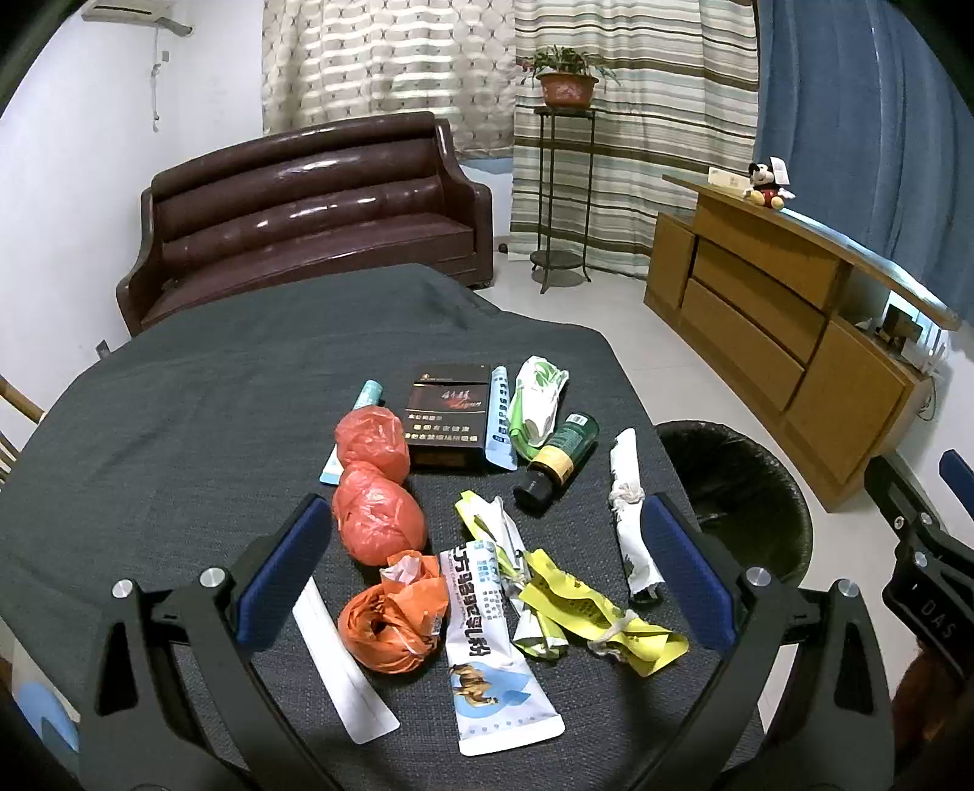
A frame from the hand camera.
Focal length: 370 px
Which is longer in reality, the orange bag @ [390, 624] or the dark box @ [444, 421]? Answer in JSON. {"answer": "dark box"}
Is the orange bag @ [390, 624] located up or down from the green bottle, as seen in the picture? Answer in JSON. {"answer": "down"}
Please say whether the green bottle is narrow enough for gripper fingers that open to 0.047 meters. Answer in JSON. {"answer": true}
Which direction, right or left, gets the orange bag @ [390, 624] over to the green bottle? Answer in JSON. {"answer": "right"}
Can you tell whether the green bottle is farther from the camera or closer to it than the orange bag @ [390, 624]? Answer in JSON. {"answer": "farther"}
The orange bag @ [390, 624] is where the dark box @ [444, 421] needs to go. Does it have to move closer to the camera or farther from the camera? Answer in JSON. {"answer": "closer"}
Image-space vertical direction needed to move the orange bag @ [390, 624] onto the dark box @ [444, 421]: up or down? Answer in JSON. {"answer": "up"}
